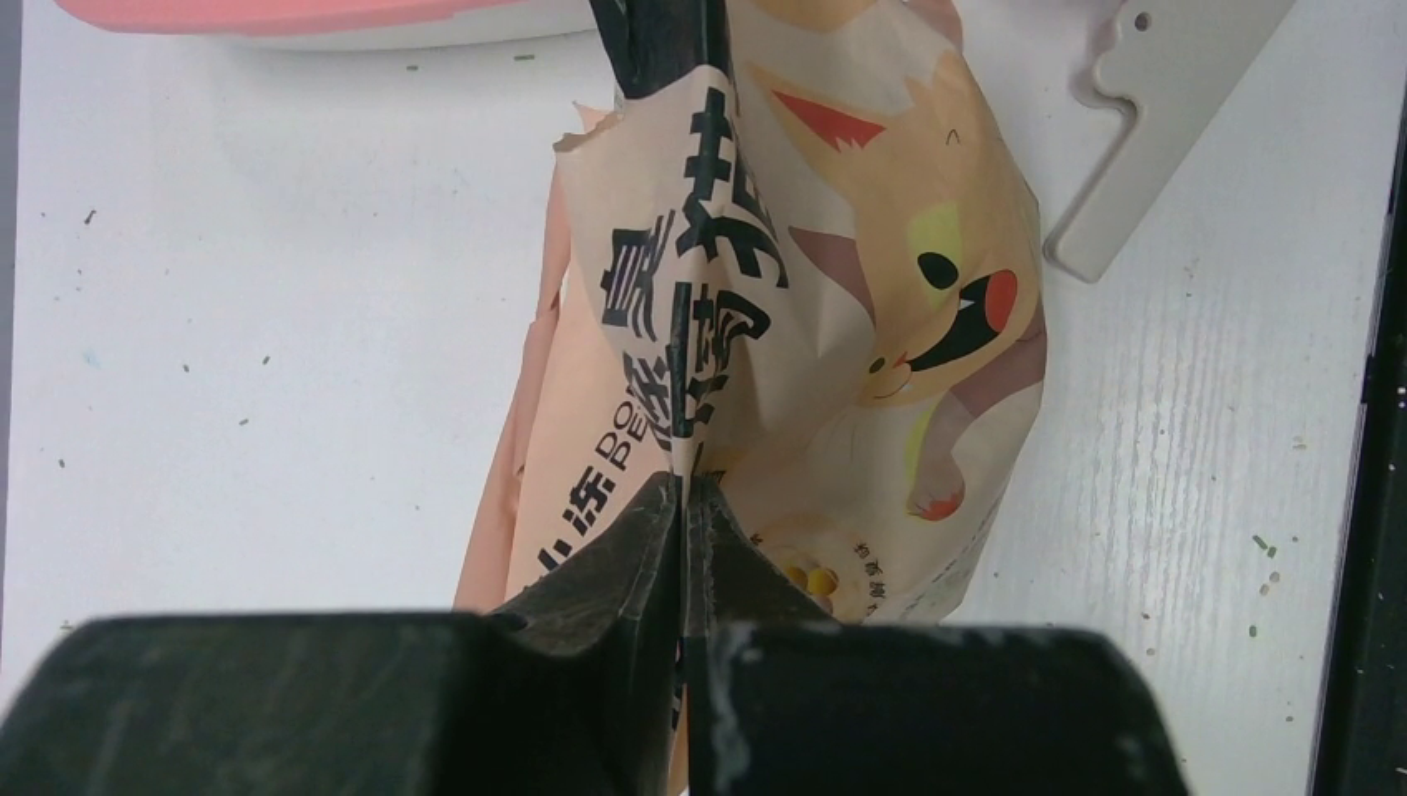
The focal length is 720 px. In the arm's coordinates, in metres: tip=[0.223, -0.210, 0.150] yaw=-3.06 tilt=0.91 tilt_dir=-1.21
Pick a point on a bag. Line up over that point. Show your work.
Bag: at (830, 332)
Going straight down, the gripper lands at: (829, 438)
Error right in the image ≈ 0.027 m
Error up in the image ≈ 0.032 m
Image right, in the arm's axes = (cos(yaw), sin(yaw)) = (cos(-3.06), sin(-3.06)) = (-0.997, -0.082)
Image up, in the arm's axes = (-sin(yaw), cos(yaw)) = (0.082, -0.997)
Move = error right × image right + error up × image up = 0.027 × (-0.997, -0.082) + 0.032 × (0.082, -0.997) = (-0.024, -0.034) m
New position = tip + move = (0.223, -0.210) + (-0.024, -0.034) = (0.199, -0.244) m
Length of the move = √((-0.024)² + (-0.034)²) = 0.042 m
Lined up to begin with (within 0.02 m)? 0.042 ≥ 0.02, so no
